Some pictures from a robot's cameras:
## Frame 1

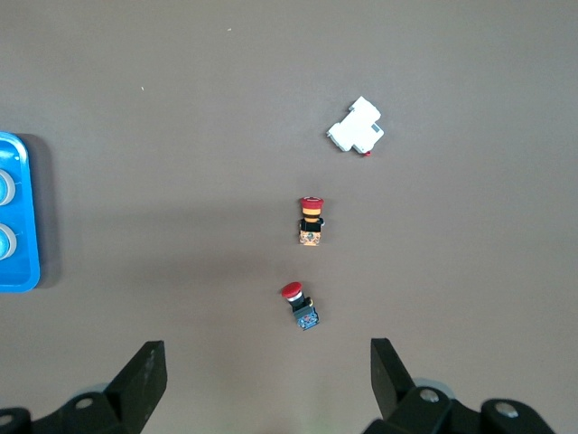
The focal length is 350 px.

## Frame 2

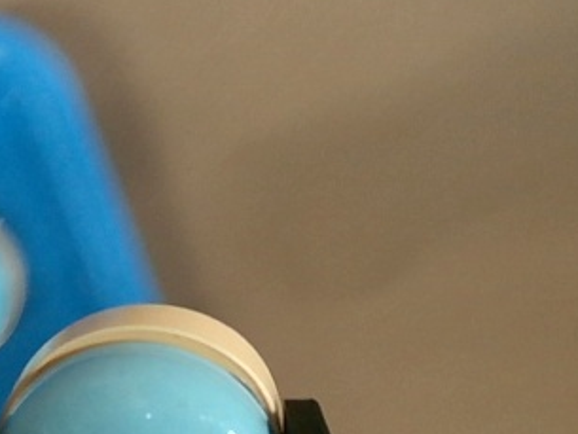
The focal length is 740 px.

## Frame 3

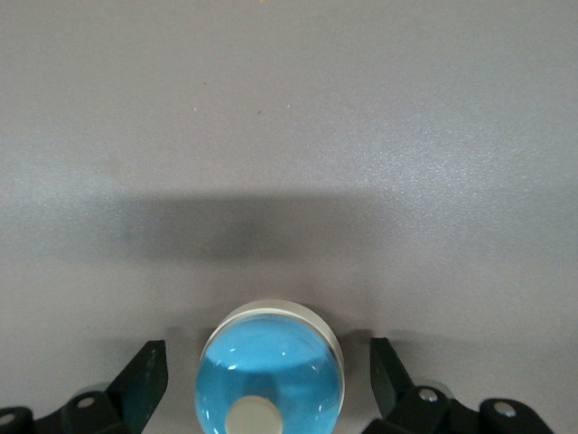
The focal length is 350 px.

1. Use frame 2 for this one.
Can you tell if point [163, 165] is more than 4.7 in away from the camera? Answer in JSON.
{"answer": true}
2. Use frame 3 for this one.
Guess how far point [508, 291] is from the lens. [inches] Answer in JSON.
{"answer_in": 5.6}
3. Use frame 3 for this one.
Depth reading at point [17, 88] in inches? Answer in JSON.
{"answer_in": 6.5}
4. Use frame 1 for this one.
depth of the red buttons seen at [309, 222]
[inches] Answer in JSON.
{"answer_in": 22.5}
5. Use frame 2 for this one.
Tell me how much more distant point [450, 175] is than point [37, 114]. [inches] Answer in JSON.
{"answer_in": 2.6}
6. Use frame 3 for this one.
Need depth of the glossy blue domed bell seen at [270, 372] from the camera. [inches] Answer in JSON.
{"answer_in": 4.8}
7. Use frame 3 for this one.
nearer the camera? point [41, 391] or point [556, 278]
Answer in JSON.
{"answer": "point [556, 278]"}
